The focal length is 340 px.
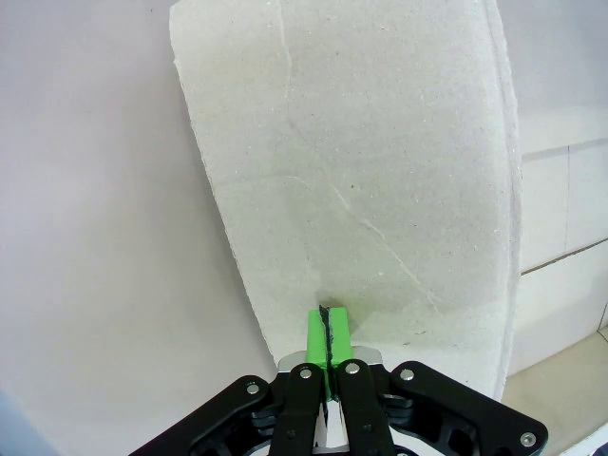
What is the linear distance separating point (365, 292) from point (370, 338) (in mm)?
26

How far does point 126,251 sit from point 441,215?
0.612ft

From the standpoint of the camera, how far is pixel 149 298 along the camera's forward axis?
218 millimetres

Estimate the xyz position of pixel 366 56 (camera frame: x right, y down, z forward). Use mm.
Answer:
(23, -62, 110)

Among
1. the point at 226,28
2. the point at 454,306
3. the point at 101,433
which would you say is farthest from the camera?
the point at 101,433

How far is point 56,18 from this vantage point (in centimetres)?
14.5

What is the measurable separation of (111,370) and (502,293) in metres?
0.286

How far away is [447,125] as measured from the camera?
0.114 metres

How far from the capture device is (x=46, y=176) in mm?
182

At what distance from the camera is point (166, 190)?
19.2 centimetres

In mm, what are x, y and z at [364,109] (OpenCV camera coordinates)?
(22, -44, 118)

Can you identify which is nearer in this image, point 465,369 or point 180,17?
point 180,17

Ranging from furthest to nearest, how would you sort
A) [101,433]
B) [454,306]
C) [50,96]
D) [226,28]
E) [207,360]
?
[101,433] → [207,360] → [50,96] → [454,306] → [226,28]

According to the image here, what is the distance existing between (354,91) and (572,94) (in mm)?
193

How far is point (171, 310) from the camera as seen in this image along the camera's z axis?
0.222 m

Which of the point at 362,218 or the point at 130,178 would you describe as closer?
the point at 362,218

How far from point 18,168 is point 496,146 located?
0.916ft

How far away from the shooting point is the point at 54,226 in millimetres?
195

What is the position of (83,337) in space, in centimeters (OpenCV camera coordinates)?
(-17.7, 8.5, 22.9)

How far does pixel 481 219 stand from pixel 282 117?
0.288ft

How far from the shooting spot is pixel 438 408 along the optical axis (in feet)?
0.270

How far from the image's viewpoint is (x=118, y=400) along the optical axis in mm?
256
